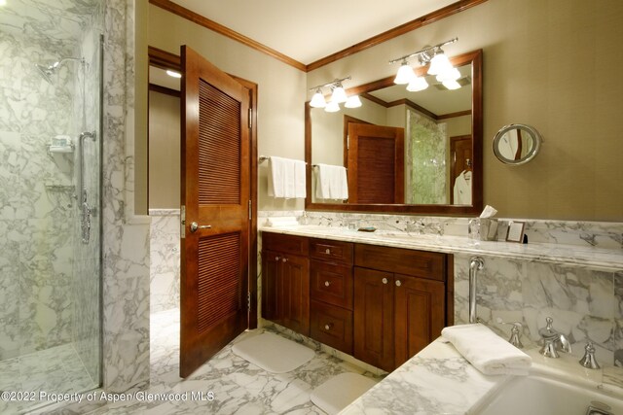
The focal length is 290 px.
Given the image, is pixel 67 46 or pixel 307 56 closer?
pixel 67 46

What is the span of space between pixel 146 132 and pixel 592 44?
2557mm

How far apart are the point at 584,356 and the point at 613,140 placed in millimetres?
1139

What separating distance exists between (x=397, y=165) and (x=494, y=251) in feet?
3.71

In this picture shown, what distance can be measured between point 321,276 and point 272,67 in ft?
6.54

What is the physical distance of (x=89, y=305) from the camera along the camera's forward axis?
1.81 metres

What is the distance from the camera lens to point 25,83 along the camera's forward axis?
205 centimetres

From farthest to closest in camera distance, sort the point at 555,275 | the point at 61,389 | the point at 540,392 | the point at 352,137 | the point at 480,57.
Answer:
the point at 352,137, the point at 480,57, the point at 61,389, the point at 555,275, the point at 540,392

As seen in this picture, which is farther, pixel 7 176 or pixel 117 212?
pixel 7 176

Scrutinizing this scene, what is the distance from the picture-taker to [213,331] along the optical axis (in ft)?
6.72

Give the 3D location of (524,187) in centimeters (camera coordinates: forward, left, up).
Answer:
(178, -129, 12)

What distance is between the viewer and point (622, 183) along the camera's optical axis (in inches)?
58.4

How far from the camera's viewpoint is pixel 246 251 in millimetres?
2469

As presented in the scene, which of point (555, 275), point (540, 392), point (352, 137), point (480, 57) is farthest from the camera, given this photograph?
point (352, 137)

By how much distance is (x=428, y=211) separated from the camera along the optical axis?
2.18 meters

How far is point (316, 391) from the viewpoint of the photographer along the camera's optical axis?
5.60 ft

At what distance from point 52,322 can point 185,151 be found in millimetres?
1640

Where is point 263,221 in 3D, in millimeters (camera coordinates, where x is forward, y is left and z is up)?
(2672, 439, -124)

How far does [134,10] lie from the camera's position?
1724 mm

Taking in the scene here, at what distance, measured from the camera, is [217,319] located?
6.87ft

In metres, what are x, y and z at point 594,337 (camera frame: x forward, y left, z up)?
(1.15, -1.11, -0.51)

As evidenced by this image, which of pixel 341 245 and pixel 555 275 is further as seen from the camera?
pixel 341 245

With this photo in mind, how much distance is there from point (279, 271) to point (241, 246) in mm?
378
